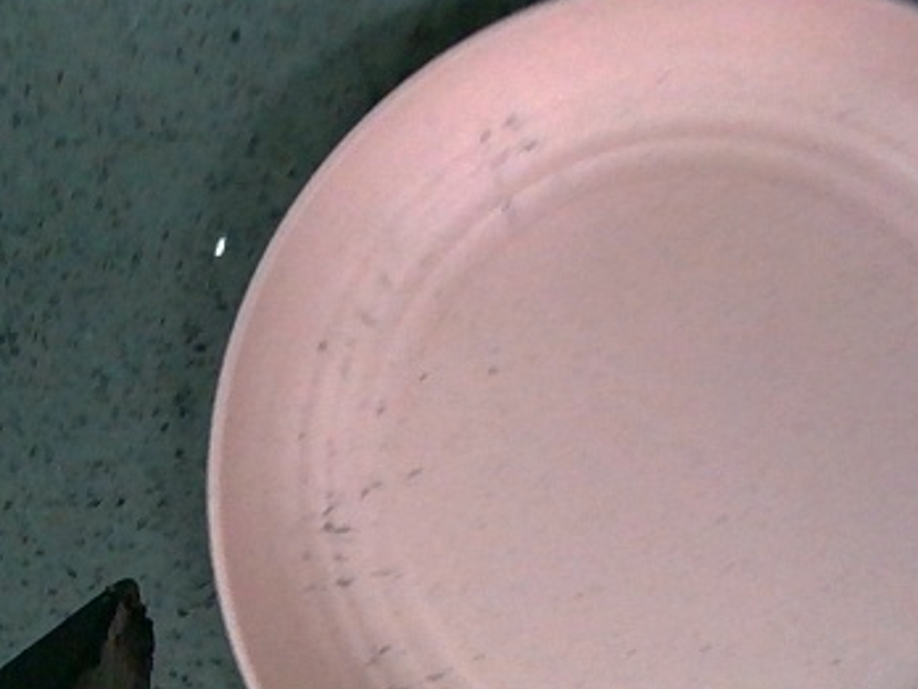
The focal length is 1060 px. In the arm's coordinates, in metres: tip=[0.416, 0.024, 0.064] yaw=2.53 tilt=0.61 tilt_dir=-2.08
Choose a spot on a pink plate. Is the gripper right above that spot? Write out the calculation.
Pink plate: pixel (726, 331)
Spot straight below the gripper: (559, 546)
Error right in the image ~ 0.040 m
Error up in the image ~ 0.053 m
Image right, in the arm's axes = (cos(yaw), sin(yaw)) = (cos(2.53), sin(2.53)) = (-0.819, 0.574)
Image up, in the arm's axes = (-sin(yaw), cos(yaw)) = (-0.574, -0.819)
Move = error right * image right + error up * image up = 0.040 * (-0.819, 0.574) + 0.053 * (-0.574, -0.819) = (-0.063, -0.020) m
New position = tip + move = (0.416, 0.024) + (-0.063, -0.020) = (0.353, 0.004) m
Length of the move = sqrt((-0.063)**2 + (-0.020)**2) = 0.066 m
Lined up (within 0.02 m)? 0.066 >= 0.02, so no
